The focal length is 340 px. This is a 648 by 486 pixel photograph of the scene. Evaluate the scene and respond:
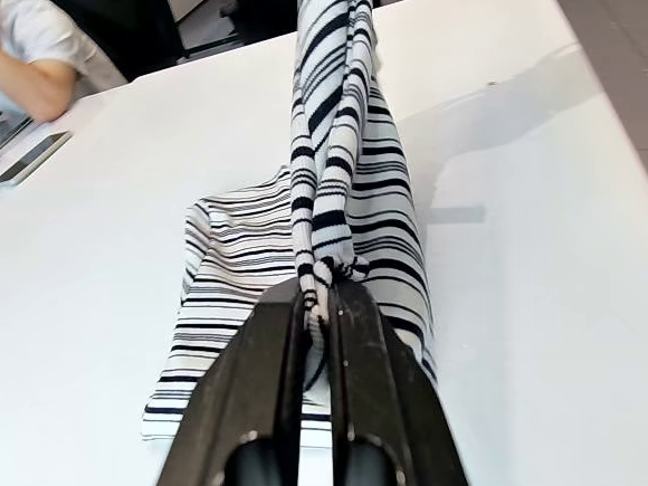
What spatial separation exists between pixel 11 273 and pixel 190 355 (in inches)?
12.81

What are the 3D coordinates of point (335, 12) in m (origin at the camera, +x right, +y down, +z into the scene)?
(0.004, -0.077, 0.121)

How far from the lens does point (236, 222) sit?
0.31 m

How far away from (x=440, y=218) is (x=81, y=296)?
13.04 inches

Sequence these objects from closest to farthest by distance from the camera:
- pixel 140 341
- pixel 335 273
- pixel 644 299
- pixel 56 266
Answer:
pixel 335 273, pixel 644 299, pixel 140 341, pixel 56 266

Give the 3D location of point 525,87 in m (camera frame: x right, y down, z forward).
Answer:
(0.196, -0.150, 0.340)

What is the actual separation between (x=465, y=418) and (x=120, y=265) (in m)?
0.33

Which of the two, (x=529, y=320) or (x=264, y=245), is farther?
(x=264, y=245)

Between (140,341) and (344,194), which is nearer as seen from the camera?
(344,194)

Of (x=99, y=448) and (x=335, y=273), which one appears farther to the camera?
(x=99, y=448)

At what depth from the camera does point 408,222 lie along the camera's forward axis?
0.15 metres

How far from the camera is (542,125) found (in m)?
0.29

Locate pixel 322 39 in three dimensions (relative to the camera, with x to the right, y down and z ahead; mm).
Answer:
(0, -68, 120)

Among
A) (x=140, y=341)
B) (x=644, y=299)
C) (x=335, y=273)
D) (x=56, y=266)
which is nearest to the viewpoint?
(x=335, y=273)

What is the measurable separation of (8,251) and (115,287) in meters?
0.23

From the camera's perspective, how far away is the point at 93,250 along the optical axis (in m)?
0.37

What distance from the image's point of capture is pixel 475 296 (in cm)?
20.3

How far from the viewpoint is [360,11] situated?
0.395 ft

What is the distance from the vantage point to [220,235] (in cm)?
29.9

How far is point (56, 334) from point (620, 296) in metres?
0.41

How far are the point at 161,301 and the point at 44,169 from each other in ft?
1.62

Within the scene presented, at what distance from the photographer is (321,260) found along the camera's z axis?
0.282 feet

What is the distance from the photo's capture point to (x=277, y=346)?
0.209 ft
